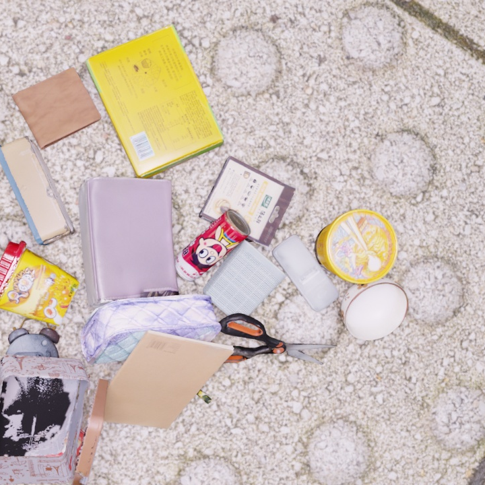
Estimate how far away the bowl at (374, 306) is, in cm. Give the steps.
Edges: (341, 309), (407, 309)
Physical size ≈ 11.2 cm
Size in pixels = 407 − 341 = 66 px
Focal length ≈ 620 px
Depth = focal length × physical size ÷ size in pixels = 620 × 11.2 ÷ 66 = 105.2 cm
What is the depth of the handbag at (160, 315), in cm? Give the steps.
Edges: (80, 338), (213, 307)
Physical size ≈ 21.1 cm
Size in pixels = √((213 − 80)² + (338 − 307)²) = 137 px
Depth = focal length × physical size ÷ size in pixels = 620 × 21.1 ÷ 137 = 95.5 cm
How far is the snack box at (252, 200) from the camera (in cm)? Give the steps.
Edges: (213, 185), (282, 219)
Physical size ≈ 12.9 cm
Size in pixels = √((282 − 213)² + (219 − 185)²) = 77 px
Depth = focal length × physical size ÷ size in pixels = 620 × 12.9 ÷ 77 = 103.9 cm
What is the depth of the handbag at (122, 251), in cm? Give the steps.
Edges: (126, 177), (126, 298)
Physical size ≈ 19.3 cm
Size in pixels = 298 − 177 = 121 px
Depth = focal length × physical size ÷ size in pixels = 620 × 19.3 ÷ 121 = 98.9 cm
